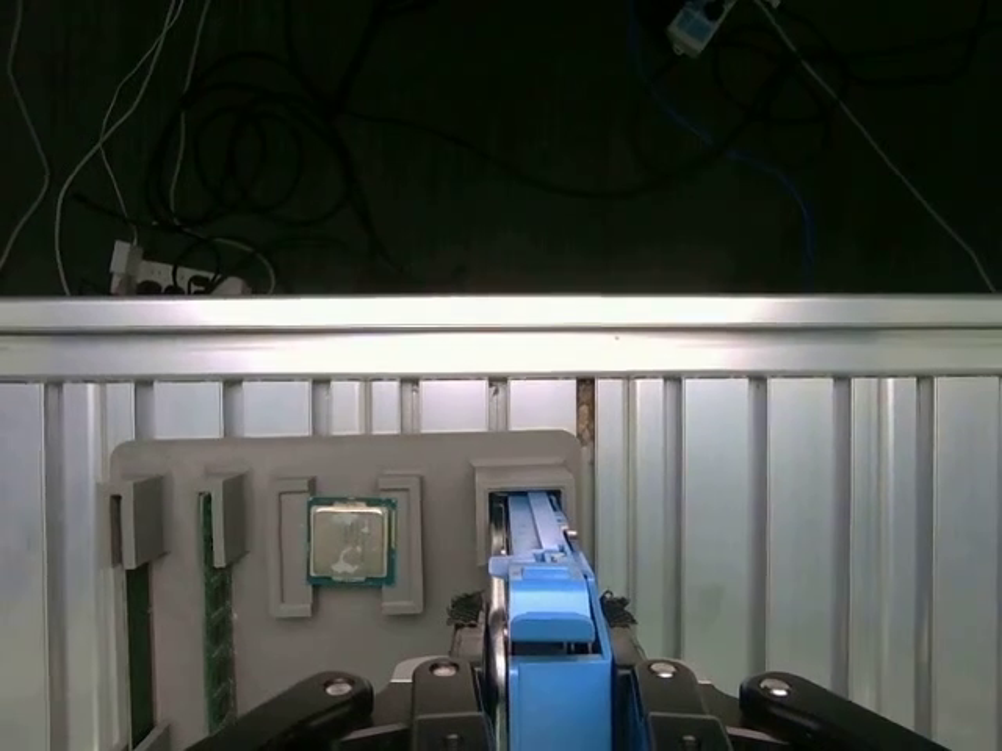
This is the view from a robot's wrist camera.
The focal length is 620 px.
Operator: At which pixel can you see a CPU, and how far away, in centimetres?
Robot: (348, 542), 25.7 cm
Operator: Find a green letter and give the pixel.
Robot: Green letter not visible
